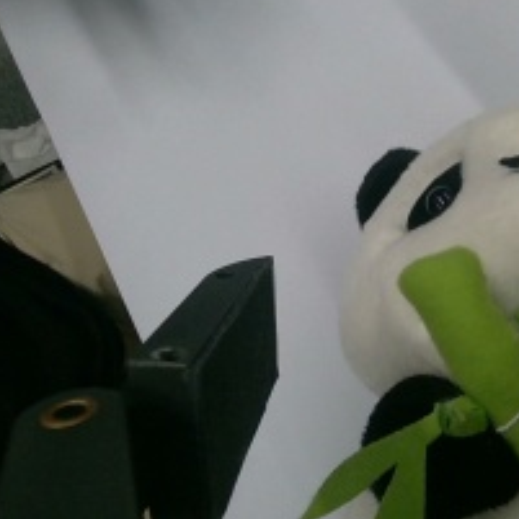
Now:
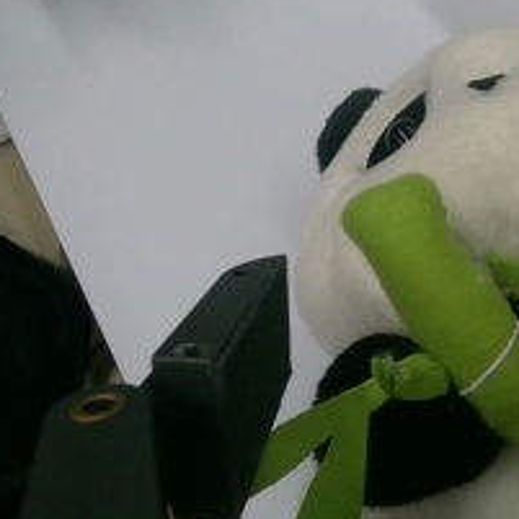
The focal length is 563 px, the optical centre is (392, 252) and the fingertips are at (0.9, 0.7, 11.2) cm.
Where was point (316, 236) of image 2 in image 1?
[361, 286]
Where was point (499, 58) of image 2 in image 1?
out of view
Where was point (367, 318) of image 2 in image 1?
[409, 361]
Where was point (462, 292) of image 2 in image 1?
[500, 347]
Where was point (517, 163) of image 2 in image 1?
out of view
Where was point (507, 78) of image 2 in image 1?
out of view
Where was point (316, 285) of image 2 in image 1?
[363, 330]
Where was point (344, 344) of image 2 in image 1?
[389, 383]
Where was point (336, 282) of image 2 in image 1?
[382, 328]
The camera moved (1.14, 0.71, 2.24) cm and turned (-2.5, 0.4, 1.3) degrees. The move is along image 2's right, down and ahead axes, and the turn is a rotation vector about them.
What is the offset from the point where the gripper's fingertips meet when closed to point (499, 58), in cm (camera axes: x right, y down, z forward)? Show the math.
Match in image 1: out of view, so can't triangulate
Estimated depth ≈ 14.3 cm
Right of the camera = (x − centre x) × depth ÷ focal length = (499 − 392) × 14.3 ÷ 563 = 2.7 cm
Down from the camera = (y − centre y) × depth ÷ focal length = (58 − 252) × 14.3 ÷ 563 = -4.9 cm
From the fingertips = (right, down, depth) − fingertips = (2.7, -4.9, 14.3) − (0.9, 0.7, 11.2) = (1.8, -5.6, 3.1) cm
Between the fingers? no
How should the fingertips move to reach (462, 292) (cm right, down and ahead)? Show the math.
Match in image 1: (500, 347)
Lens distortion: small
Corrected for the turn = (500, 347) rotated by (2.5, -0.4, -1.3) degrees = (497, 319)
Disparity in x = 497 − 462 = 35 px
Pixels from centre = 497 − 392 = 105 px
Depth = (focal length × move right − pixels from centre × move ahead) ÷ disparity = (563 × 1.14 − 105 × 2.24) ÷ 35 = (641.82 − 235.2) ÷ 35 = 406.62 ÷ 35 = 11.6 cm
Right of the camera = (x − centre x) × depth ÷ focal length = (462 − 392) × 11.6 ÷ 563 = 1.4 cm
Down from the camera = (y − centre y) × depth ÷ focal length = (292 − 252) × 11.6 ÷ 563 = 0.8 cm
From the fingertips = (right, down, depth) − fingertips = (1.4, 0.8, 11.6) − (0.9, 0.7, 11.2) = (0.5, 0.1, 0.4) cm
Between the fingers? yes
